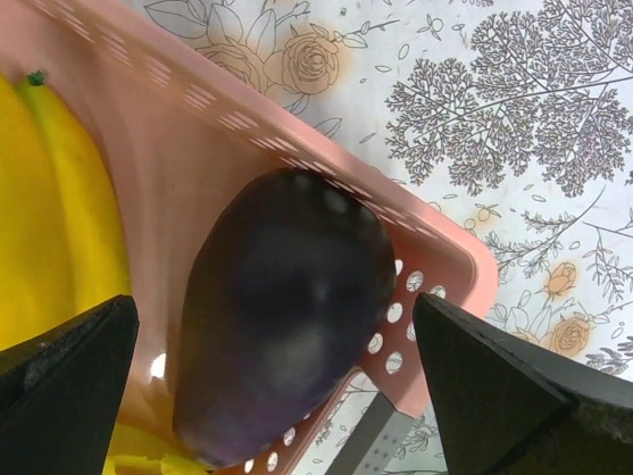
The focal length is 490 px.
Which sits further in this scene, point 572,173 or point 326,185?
point 572,173

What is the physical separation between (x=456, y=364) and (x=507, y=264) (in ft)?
0.566

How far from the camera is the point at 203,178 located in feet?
0.707

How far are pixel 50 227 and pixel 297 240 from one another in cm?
8.1

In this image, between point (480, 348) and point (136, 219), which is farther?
point (136, 219)

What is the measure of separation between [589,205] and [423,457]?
6.76 inches

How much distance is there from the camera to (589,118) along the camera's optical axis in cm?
26.8

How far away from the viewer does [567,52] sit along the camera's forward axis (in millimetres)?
255

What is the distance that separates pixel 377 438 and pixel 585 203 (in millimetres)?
186

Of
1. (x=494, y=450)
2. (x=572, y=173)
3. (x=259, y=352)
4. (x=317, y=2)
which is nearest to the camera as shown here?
(x=494, y=450)

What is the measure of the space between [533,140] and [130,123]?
19.9 cm

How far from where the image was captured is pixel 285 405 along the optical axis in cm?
17.9

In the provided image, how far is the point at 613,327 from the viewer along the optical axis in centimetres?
30.8

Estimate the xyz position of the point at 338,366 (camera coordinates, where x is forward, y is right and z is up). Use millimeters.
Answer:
(175, 7, -46)

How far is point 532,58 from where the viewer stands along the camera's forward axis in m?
0.250

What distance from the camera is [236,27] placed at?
0.682 feet

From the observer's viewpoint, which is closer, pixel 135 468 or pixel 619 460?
pixel 619 460

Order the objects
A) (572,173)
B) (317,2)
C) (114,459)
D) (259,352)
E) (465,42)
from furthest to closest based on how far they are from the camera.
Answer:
(572,173) → (465,42) → (317,2) → (114,459) → (259,352)

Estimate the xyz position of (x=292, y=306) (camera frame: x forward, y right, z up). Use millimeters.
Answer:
(163, -8, -23)

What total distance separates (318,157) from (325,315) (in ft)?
0.173

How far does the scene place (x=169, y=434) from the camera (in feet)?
0.707

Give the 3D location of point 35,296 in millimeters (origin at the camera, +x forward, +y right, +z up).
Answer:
(147, -88, -18)

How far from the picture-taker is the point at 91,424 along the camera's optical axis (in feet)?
0.358
